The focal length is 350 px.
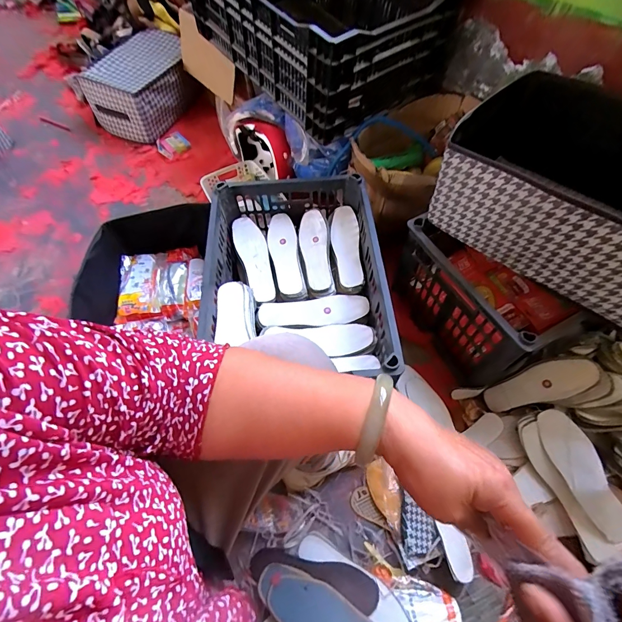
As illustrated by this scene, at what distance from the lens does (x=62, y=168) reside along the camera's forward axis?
1349mm

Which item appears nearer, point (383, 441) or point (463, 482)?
point (463, 482)

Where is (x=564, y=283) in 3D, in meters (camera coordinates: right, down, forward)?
(0.429, -0.046, 0.594)

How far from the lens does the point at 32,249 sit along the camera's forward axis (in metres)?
1.195

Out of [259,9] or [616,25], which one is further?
[259,9]

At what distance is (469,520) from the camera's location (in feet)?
0.840

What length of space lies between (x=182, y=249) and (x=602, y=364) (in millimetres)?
1029

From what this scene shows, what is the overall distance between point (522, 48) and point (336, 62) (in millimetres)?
462

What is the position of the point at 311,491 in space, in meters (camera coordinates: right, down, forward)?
(0.002, 0.371, 0.723)

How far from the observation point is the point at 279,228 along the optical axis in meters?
0.859

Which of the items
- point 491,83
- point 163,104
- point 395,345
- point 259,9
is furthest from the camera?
point 163,104

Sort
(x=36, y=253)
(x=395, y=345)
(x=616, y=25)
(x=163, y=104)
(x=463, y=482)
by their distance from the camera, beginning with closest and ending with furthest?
1. (x=463, y=482)
2. (x=395, y=345)
3. (x=616, y=25)
4. (x=36, y=253)
5. (x=163, y=104)

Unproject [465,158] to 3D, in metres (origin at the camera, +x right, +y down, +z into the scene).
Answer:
(0.255, -0.251, 0.578)

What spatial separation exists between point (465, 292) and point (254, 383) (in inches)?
20.78

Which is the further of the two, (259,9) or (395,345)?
(259,9)

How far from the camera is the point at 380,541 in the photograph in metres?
0.679

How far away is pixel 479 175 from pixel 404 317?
1.310 ft

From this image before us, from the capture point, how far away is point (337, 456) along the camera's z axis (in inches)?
26.29

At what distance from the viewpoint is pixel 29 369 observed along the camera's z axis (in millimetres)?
197

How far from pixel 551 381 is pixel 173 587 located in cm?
69.0

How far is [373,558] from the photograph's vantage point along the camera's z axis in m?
0.661

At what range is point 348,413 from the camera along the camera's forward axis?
26.6 centimetres

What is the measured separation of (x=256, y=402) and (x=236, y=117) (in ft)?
3.476
